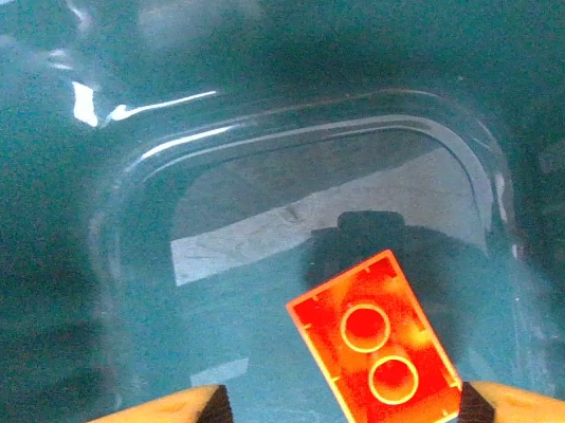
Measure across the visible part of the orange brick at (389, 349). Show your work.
Actual size ≈ 3.1 cm
Endpoints: (328, 383), (431, 327)
Apparent size = √((431 - 328)² + (383 - 327)²) = 117 px
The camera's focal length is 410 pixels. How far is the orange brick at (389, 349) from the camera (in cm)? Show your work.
Distance from the camera = focal length × actual size / apparent size = 410 × 3.1 / 117 = 10.9 cm
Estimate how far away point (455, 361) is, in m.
0.13
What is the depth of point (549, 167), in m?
0.10
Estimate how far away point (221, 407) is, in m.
0.09
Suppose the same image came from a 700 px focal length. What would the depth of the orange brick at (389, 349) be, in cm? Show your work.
Distance from the camera = focal length × actual size / apparent size = 700 × 3.1 / 117 = 18.5 cm
